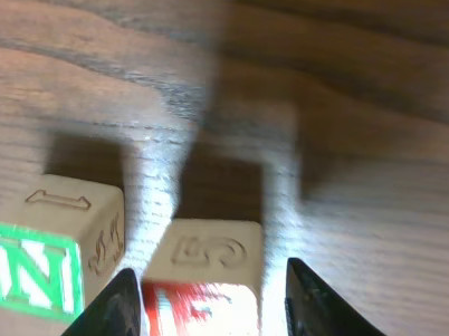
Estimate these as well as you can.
is it lined up with the green block at (32, 261) within 20 millimeters or not
Yes or no? Answer: No
Which side of the fingers is the K-sided block at (53, 234) on, and how far over in millimetres? Answer: Left 38 millimeters
Quick one: in the hand's frame, is the K-sided block at (53, 234) up or down from the tool line, and how far in millimetres? Answer: Up 15 millimeters
The green block at (32, 261) — how far ahead of the fingertips along the approach axis in millimetres? Answer: 5 millimeters
